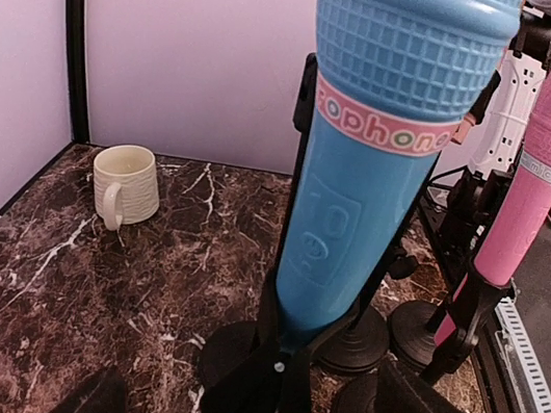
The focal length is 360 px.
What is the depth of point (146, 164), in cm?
52.6
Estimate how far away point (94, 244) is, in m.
0.466
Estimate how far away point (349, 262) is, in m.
0.106
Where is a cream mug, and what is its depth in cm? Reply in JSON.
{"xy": [125, 185], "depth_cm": 47.1}
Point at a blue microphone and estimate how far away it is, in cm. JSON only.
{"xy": [376, 144], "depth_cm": 8.0}
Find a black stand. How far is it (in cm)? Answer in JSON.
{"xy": [278, 383], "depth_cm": 11.9}
